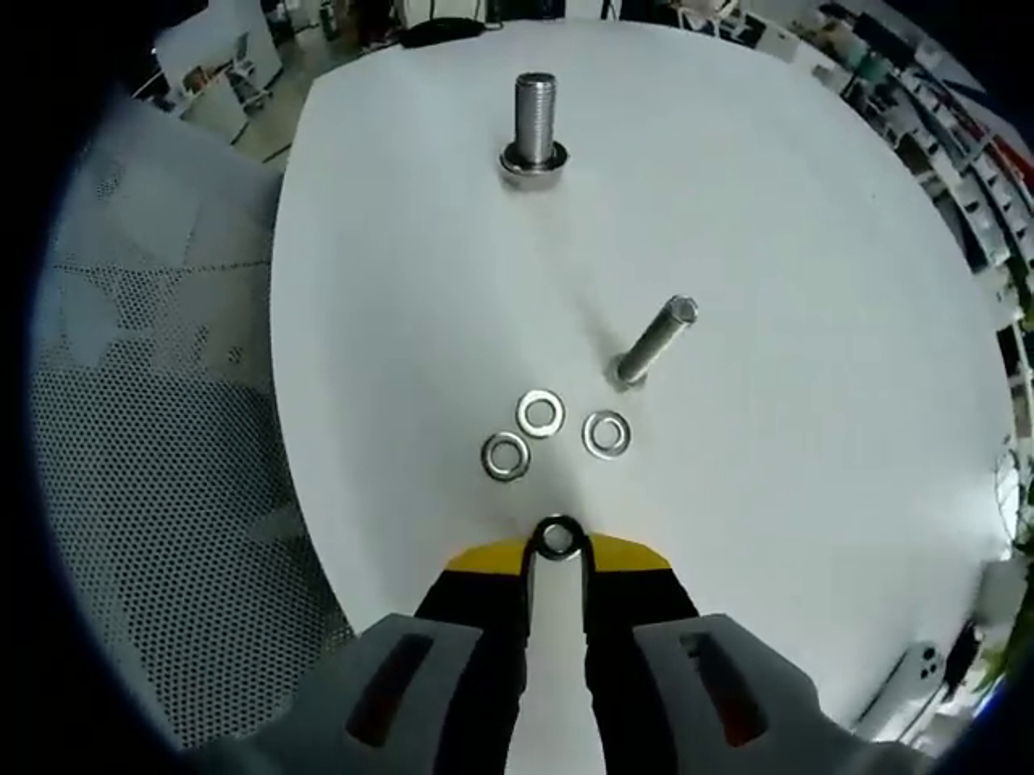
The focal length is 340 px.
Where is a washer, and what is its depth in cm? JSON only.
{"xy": [537, 396], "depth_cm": 14.0}
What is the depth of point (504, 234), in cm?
16.1
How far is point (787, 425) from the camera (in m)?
0.141
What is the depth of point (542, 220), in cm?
16.4
